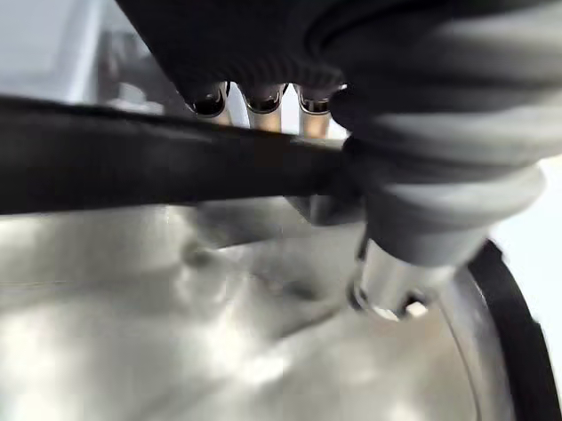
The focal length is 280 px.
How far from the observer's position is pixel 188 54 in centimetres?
8.3

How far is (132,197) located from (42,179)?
2.0cm

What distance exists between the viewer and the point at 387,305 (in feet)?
0.297

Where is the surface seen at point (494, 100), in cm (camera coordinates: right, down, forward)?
(3.5, -1.8, 4.6)

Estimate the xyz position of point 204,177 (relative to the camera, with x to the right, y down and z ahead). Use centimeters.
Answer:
(-2.4, -1.0, 9.0)

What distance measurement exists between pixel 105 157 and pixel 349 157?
0.062m

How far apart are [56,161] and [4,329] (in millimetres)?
122

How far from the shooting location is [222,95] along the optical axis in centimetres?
11.6

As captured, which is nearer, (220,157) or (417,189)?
(417,189)

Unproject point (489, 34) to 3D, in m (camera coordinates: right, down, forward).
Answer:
(0.029, -0.025, 0.040)

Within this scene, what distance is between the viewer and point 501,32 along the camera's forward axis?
3.9cm

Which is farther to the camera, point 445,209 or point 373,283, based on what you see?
point 373,283

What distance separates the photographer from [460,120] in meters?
0.050

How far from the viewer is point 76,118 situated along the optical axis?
66 mm

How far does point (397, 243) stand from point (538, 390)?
167 mm

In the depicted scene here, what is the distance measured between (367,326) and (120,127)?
16.8 centimetres

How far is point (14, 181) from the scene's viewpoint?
0.211 feet

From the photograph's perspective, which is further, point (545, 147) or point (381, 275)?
point (381, 275)

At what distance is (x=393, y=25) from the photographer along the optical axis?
0.046 meters

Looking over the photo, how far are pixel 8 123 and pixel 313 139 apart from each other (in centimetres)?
8.2

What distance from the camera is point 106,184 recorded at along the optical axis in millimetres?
76
